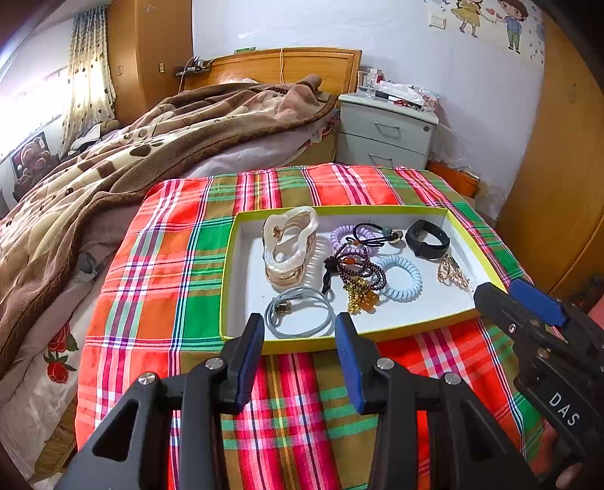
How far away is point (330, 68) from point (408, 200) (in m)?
1.130

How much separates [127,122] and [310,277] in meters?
2.361

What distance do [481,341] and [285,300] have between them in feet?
0.669

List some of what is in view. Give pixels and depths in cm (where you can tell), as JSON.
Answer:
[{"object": "plaid cloth", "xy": [159, 264], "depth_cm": 23.3}, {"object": "black band", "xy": [429, 239]}, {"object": "pale blue spiral tie", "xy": [400, 279]}, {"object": "purple spiral tie", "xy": [347, 236]}, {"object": "brown blanket", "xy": [113, 170]}, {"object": "grey hair tie", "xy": [287, 332]}]

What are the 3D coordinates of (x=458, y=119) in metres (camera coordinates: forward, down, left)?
(0.864, -0.759, -0.865)

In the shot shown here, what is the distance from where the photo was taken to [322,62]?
3.072ft

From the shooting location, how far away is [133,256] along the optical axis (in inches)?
9.29

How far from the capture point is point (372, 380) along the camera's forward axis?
0.072 m

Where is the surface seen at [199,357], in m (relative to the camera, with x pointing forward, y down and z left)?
(0.165, 0.080, 0.080)

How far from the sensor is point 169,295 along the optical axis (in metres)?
0.205

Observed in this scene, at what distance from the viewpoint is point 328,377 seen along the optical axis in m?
0.161

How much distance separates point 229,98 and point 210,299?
1.079 meters

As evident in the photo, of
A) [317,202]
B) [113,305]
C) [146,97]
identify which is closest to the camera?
[113,305]

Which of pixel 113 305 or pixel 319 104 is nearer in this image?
pixel 113 305

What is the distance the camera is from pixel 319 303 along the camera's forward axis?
0.202 meters

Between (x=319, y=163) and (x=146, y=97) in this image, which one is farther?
(x=146, y=97)

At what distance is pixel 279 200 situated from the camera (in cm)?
30.9

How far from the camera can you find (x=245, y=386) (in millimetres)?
73
